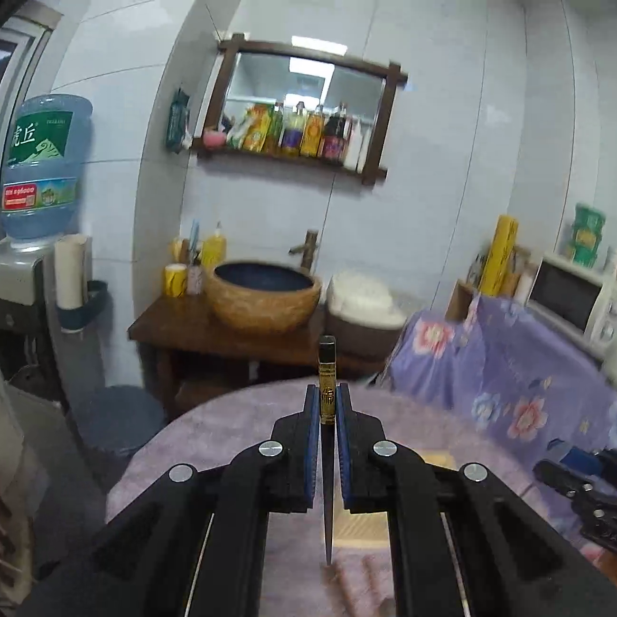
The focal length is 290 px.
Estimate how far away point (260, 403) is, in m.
0.578
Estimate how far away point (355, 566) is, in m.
0.290
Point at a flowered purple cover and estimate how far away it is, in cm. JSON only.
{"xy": [502, 371], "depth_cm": 93.0}
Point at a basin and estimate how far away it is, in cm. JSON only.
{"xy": [254, 296], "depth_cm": 76.1}
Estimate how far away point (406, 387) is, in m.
0.859
